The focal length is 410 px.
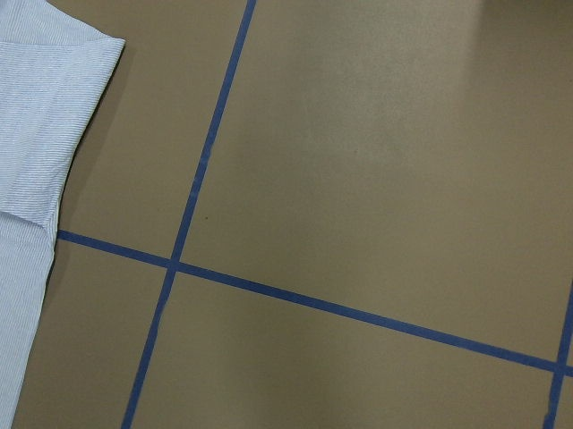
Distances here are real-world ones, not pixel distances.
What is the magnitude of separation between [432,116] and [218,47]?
0.25 metres

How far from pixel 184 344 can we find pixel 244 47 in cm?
32.8

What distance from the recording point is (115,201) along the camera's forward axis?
45.0cm

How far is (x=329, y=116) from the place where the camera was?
0.45 m

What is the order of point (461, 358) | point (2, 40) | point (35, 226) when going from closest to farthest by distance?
point (461, 358) < point (35, 226) < point (2, 40)

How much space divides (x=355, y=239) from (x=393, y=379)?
0.14 m

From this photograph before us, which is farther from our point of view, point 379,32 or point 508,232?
point 379,32

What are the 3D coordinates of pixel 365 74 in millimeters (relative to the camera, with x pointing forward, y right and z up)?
(450, 85, 151)

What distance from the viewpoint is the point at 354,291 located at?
423 millimetres

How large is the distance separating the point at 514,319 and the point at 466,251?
0.08 meters

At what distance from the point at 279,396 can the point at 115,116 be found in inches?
13.75

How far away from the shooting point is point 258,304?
0.43m

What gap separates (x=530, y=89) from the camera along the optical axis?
43.7cm

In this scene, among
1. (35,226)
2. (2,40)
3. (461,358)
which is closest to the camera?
(461,358)

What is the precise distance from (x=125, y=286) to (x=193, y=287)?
0.07 m

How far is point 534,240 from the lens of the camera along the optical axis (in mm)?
418

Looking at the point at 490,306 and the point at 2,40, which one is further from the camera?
the point at 2,40

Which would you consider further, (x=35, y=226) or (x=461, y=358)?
(x=35, y=226)

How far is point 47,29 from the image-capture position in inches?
18.90

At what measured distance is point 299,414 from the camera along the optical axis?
412 mm

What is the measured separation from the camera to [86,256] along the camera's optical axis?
44.5cm

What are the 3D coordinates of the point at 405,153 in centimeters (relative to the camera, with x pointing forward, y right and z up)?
(43.7, 12.4, 6.3)

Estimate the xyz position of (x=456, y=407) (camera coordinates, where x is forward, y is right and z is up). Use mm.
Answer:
(404, 165, -190)
